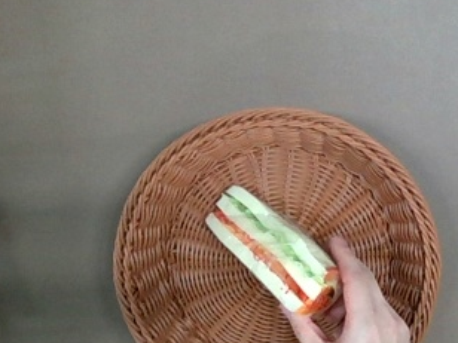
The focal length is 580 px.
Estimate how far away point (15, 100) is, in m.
0.541
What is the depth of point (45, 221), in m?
0.564
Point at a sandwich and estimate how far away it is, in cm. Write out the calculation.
Position in the image: (269, 247)
Endpoints: (253, 273), (297, 229)
Apparent size = sqrt((297 - 253)**2 + (273 - 229)**2) = 62 px
Physical size ~ 5.1 cm
Depth = focal length * physical size / apparent size = 580 * 5.1 / 62 = 47.7 cm
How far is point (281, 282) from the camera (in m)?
0.455
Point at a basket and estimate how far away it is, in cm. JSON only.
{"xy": [191, 314], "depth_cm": 56.9}
